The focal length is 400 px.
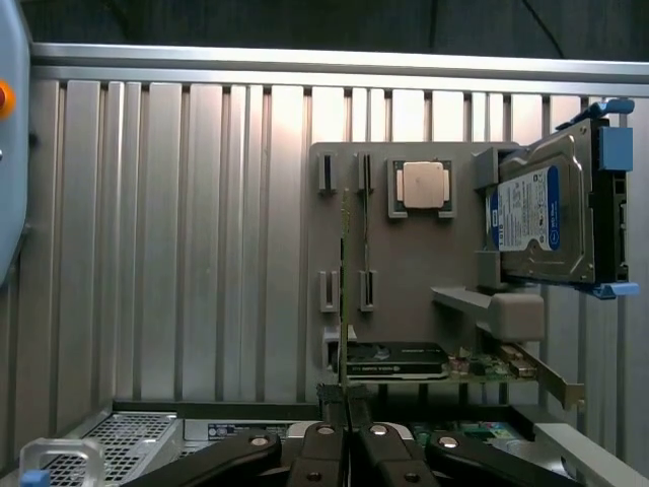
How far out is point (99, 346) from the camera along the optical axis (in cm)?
38.2

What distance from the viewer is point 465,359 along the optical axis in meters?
0.329

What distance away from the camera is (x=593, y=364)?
1.297 ft

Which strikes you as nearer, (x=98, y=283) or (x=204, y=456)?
(x=204, y=456)

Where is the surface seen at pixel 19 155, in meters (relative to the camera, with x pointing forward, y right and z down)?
(0.354, -0.273, -0.083)

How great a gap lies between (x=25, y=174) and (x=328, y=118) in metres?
0.284

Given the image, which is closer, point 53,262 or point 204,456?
point 204,456

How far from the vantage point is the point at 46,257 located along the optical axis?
1.251 feet

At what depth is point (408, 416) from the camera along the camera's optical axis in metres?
0.375

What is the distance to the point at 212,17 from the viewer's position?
48.62 inches

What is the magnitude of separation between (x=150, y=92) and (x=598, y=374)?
0.525m

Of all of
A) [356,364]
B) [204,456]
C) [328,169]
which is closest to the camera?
[204,456]

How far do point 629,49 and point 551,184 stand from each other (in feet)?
4.802

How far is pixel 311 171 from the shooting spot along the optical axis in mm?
386

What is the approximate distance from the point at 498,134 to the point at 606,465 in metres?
0.291

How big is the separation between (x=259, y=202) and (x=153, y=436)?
0.734 ft

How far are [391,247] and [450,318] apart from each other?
0.291 feet

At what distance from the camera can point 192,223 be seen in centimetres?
38.6

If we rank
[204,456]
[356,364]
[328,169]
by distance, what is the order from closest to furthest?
[204,456] → [356,364] → [328,169]

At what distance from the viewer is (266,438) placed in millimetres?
100

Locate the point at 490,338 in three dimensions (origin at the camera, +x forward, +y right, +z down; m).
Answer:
(0.368, 0.154, 0.083)

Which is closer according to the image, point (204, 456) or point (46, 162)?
point (204, 456)

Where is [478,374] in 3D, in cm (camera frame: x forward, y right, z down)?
(31.3, 12.2, 10.0)
